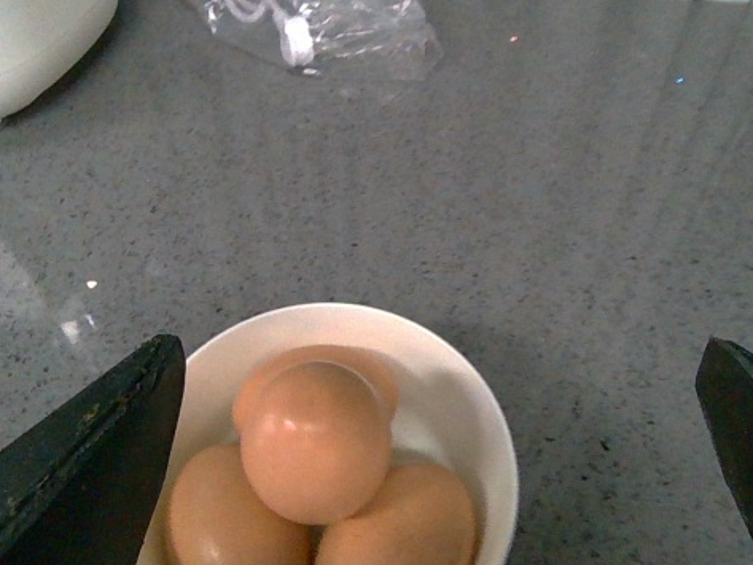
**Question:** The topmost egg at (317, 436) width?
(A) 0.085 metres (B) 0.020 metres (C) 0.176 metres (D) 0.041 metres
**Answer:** D

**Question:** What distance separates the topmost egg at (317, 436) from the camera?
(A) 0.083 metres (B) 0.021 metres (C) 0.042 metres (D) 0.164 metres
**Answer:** D

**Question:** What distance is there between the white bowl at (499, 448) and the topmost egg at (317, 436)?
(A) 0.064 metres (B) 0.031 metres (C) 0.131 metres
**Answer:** A

